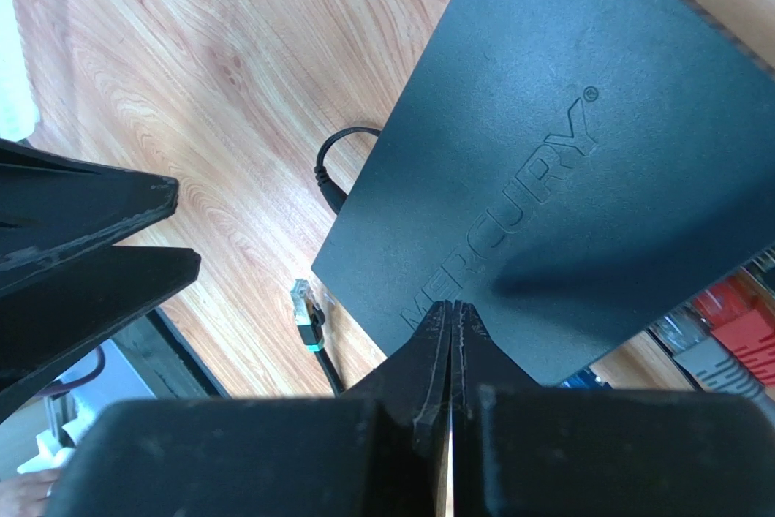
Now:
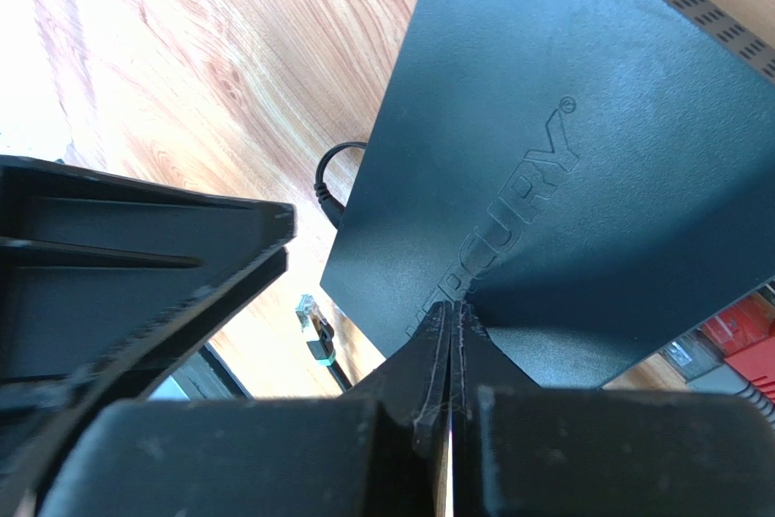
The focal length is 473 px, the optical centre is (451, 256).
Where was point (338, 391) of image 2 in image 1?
[324, 381]
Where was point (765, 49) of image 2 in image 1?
[759, 58]
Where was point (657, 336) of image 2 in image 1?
[647, 316]
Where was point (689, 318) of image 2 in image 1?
[679, 296]
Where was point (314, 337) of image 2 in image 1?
[306, 321]
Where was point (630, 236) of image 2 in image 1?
[633, 220]
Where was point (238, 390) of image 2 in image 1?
[209, 383]
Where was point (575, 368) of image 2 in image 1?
[567, 349]
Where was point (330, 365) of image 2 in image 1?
[318, 352]
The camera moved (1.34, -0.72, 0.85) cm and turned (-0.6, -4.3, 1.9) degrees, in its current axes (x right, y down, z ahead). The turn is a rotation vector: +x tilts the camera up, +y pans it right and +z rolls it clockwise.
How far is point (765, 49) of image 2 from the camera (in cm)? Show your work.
Match in image 1: (759, 58)
Lens distortion: small
Corrected for the turn = (759, 58) rotated by (0.6, 4.3, -1.9) degrees = (806, 30)
Parallax in x = 806 - 765 = 41 px
Pixels from centre = 806 - 451 = 355 px
Depth = (focal length · move right - pixels from centre · move ahead) / parallax = (473 · 1.34 - 355 · 0.85) / 41 = (633.82 - 301.75) / 41 = 332.07 / 41 = 8.1 cm
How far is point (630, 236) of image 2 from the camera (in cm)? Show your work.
Match in image 1: (633, 220)
Lens distortion: small
Corrected for the turn = (633, 220) rotated by (0.6, 4.3, -1.9) degrees = (674, 207)
Parallax in x = 674 - 630 = 44 px
Pixels from centre = 674 - 451 = 223 px
Depth = (focal length · move right - pixels from centre · move ahead) / parallax = (473 · 1.34 - 223 · 0.85) / 44 = (633.82 - 189.55) / 44 = 444.27 / 44 = 10.1 cm
